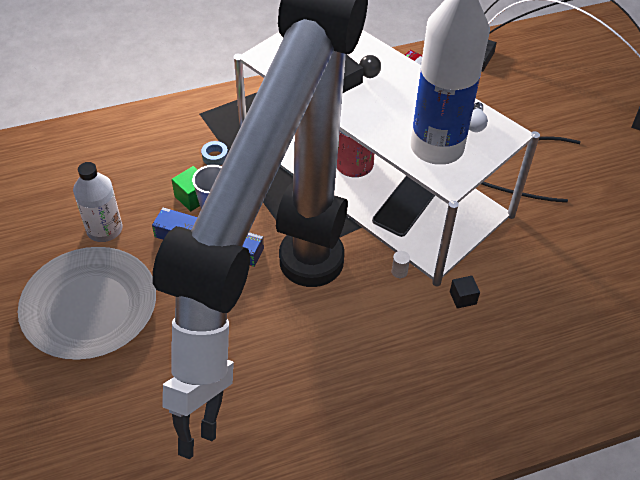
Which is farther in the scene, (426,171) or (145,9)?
(145,9)

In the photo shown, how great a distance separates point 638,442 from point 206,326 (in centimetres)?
129.2

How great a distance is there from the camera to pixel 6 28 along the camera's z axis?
2.825 m

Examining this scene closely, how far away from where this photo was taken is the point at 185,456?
1.096m

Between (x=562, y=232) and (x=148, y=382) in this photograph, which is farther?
(x=562, y=232)

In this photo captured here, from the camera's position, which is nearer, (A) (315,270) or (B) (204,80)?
(A) (315,270)

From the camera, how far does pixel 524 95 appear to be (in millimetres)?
1737

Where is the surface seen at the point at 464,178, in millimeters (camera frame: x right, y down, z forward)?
(226, -96, 1305)

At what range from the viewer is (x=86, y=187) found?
1.384 metres

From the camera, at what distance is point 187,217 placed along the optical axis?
146.8cm

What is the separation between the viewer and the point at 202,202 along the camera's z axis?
1.455 metres

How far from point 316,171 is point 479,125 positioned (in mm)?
294

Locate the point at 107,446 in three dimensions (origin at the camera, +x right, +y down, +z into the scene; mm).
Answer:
(-315, 306, 1236)

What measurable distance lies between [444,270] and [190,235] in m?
0.559

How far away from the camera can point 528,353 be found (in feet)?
4.421

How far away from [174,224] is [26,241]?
10.49 inches

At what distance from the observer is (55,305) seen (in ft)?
4.546
